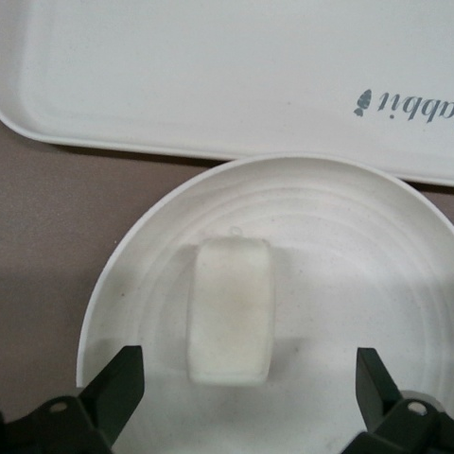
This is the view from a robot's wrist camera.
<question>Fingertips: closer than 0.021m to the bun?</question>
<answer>nope</answer>
